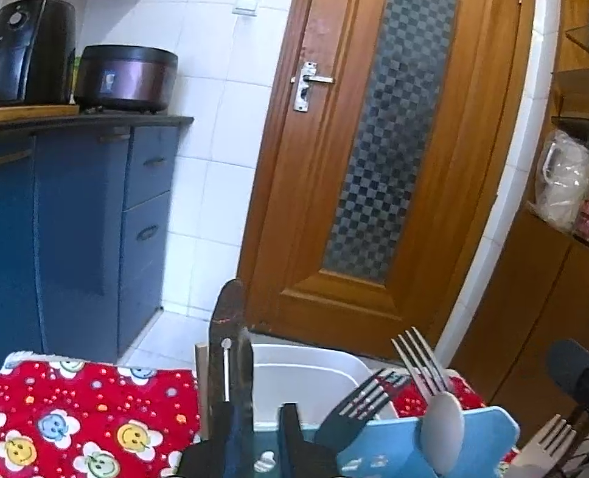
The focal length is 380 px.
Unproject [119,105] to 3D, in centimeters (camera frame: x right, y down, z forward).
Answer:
(-48.6, -41.0, 96.1)

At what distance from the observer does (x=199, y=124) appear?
1274 mm

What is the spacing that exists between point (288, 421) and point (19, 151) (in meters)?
0.611

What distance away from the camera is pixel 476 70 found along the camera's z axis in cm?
115.6

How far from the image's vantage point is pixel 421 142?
1253mm

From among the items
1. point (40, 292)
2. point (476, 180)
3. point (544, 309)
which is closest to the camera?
point (40, 292)

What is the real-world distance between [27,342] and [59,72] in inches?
24.67

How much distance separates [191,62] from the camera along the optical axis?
1.208m

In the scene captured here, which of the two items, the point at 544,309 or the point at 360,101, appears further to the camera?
the point at 360,101

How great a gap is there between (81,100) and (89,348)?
2.392 feet

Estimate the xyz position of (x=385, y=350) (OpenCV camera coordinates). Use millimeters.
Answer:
(381, 447, 1471)

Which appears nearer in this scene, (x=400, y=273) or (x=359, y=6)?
(x=359, y=6)

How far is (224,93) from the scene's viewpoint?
48.78 inches

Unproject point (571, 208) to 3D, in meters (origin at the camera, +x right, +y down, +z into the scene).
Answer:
(0.854, -0.145, 0.937)

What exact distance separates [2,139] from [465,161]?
1338mm

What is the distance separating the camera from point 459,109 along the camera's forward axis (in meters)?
1.204

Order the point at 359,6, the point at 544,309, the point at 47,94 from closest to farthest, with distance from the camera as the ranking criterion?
1. the point at 47,94
2. the point at 544,309
3. the point at 359,6

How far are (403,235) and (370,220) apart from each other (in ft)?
0.441

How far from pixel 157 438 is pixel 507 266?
122.8 cm

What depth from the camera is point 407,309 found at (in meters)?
1.420

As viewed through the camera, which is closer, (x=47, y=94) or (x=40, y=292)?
(x=40, y=292)

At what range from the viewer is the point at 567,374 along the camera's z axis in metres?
0.123

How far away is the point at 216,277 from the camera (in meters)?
1.438
